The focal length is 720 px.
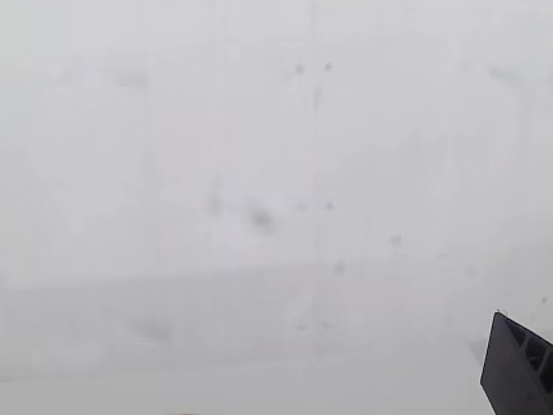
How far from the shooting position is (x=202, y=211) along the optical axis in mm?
762

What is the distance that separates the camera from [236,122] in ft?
2.391

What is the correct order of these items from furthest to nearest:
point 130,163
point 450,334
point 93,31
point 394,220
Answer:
point 450,334 → point 394,220 → point 130,163 → point 93,31

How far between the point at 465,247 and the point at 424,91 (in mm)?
199

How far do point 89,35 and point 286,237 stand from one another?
305 mm

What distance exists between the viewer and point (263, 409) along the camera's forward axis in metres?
0.470

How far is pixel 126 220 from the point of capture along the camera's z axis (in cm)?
75.4

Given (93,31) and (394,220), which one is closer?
(93,31)

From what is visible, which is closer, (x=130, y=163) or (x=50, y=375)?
(x=130, y=163)

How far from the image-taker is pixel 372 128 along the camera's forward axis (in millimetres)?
749

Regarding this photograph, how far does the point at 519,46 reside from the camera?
2.387 ft

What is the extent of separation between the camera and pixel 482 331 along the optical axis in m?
0.871

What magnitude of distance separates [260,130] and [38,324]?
340 millimetres

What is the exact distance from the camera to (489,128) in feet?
2.502

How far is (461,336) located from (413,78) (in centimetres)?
33.9

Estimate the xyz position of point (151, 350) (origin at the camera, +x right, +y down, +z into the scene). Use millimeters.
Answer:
(-146, 167, 819)

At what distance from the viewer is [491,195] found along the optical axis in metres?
0.797

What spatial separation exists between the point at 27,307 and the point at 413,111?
482 mm

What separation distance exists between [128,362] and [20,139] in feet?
0.970

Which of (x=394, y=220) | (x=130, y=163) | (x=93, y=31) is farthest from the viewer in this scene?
(x=394, y=220)

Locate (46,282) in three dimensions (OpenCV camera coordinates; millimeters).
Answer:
(-258, 83, 769)

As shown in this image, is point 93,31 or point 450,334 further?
point 450,334

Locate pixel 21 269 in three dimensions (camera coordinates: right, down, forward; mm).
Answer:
(-284, 68, 758)
